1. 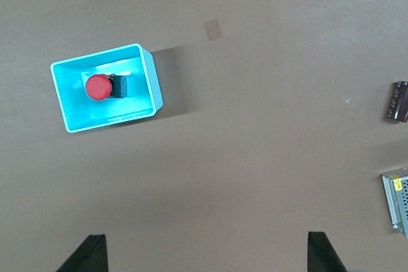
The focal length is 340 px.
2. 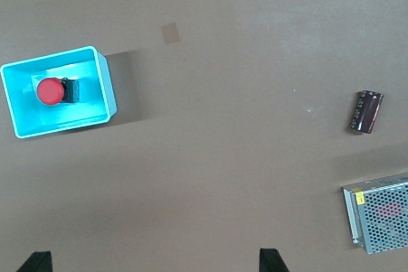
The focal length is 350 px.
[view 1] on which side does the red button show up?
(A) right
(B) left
(B)

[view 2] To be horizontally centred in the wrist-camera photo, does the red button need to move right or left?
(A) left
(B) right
(B)

